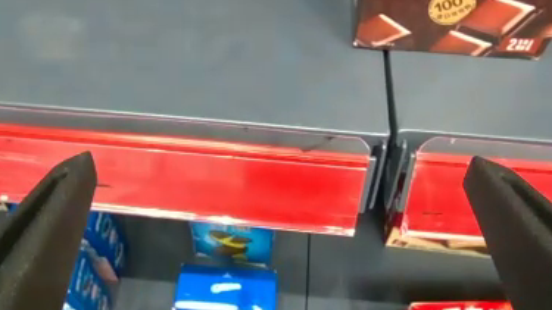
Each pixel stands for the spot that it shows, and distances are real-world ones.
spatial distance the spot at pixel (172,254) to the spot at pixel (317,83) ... 0.422 metres
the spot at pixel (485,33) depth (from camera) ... 0.226 metres
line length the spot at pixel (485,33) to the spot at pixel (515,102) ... 0.034 metres
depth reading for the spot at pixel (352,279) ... 0.586 metres
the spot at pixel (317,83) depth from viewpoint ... 0.223 metres
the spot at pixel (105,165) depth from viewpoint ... 0.209 metres
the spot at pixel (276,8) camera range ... 0.257 metres
